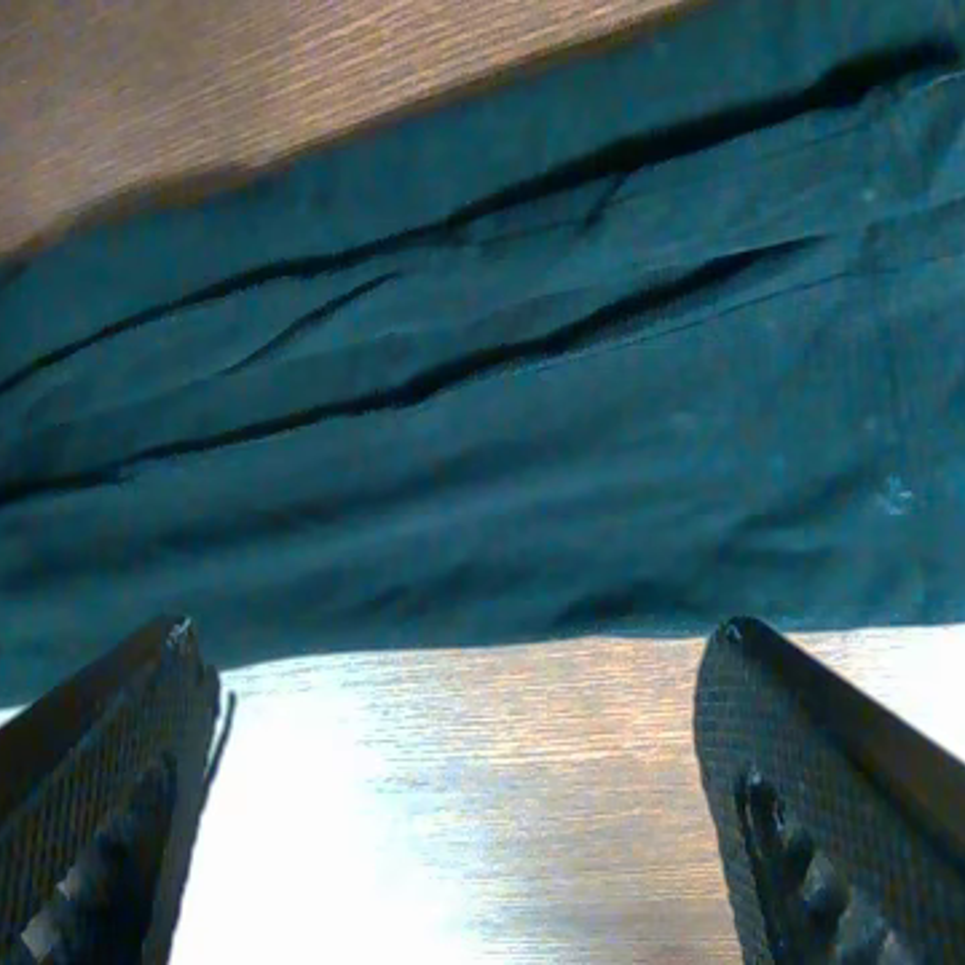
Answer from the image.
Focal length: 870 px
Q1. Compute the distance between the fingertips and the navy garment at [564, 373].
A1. The gap from the gripper tips to the navy garment is around 0.182 m.

